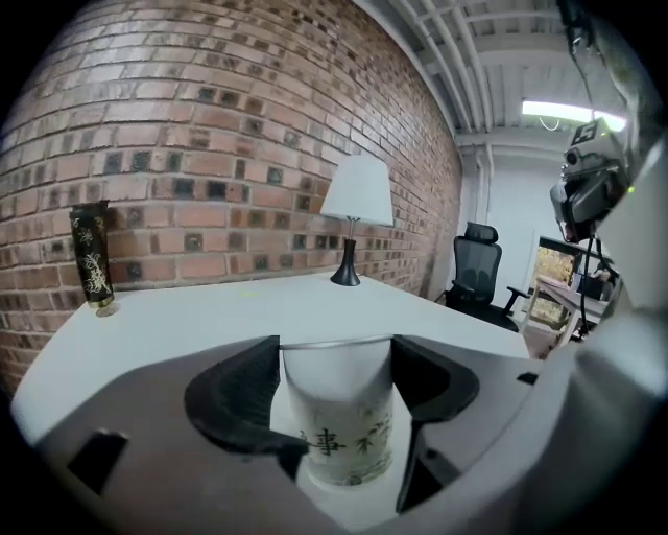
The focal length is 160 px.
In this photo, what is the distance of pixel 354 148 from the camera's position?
517 mm

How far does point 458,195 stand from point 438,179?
4.166 feet

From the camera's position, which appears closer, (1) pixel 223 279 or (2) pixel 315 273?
(1) pixel 223 279

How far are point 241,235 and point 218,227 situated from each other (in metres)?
0.06

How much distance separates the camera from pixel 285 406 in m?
0.12

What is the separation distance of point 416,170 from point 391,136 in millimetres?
357

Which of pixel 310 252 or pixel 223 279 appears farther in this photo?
pixel 310 252

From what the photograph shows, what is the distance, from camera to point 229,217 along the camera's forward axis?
0.33 meters

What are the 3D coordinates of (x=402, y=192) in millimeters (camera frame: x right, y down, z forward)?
(392, -413, 809)

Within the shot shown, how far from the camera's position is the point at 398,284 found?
1.03 metres

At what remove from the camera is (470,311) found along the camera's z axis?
1194 millimetres

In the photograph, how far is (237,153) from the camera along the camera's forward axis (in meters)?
0.30

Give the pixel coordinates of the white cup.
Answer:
(339, 418)

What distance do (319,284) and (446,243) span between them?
2.12 m

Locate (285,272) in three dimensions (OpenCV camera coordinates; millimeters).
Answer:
(-146, 21, 470)

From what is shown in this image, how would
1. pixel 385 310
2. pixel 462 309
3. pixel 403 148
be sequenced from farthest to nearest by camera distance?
1. pixel 462 309
2. pixel 403 148
3. pixel 385 310

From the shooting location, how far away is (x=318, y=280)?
0.48m

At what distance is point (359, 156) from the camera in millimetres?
360
